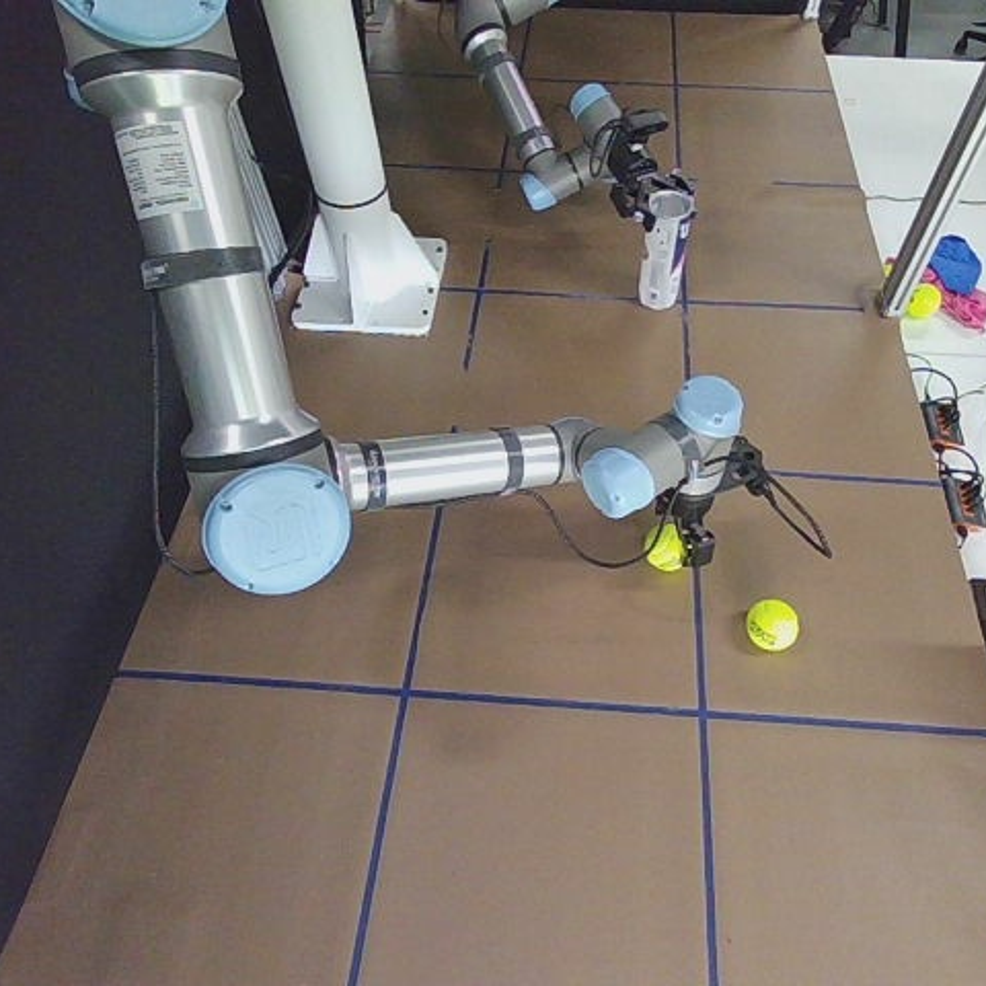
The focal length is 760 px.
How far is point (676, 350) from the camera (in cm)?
139.7
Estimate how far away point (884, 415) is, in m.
1.305
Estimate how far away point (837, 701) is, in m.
1.020
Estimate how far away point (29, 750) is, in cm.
101.8
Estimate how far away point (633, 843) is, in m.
0.919
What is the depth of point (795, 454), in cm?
126.0
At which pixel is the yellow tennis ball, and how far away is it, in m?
(773, 623), 1.019 m
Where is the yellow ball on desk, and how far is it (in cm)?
(925, 302), 154.9 cm
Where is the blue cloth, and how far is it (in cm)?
(954, 259), 168.1 cm
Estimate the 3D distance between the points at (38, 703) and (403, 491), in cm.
63.4
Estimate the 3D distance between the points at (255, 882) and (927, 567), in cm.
100.2
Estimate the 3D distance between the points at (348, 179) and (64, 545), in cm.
69.4
